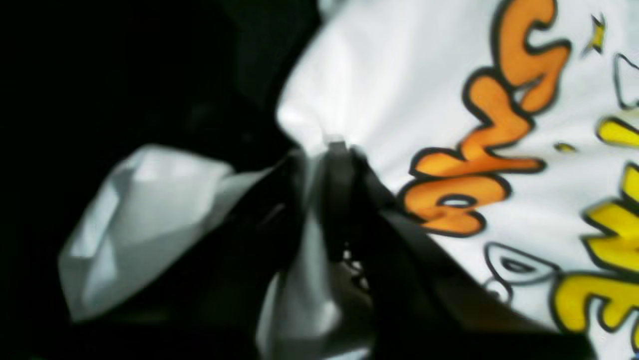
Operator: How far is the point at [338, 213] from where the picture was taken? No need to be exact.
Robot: About 10 centimeters.
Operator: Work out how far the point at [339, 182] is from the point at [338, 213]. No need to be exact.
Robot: About 1 centimeter.
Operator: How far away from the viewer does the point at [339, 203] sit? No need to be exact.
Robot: About 10 centimeters.
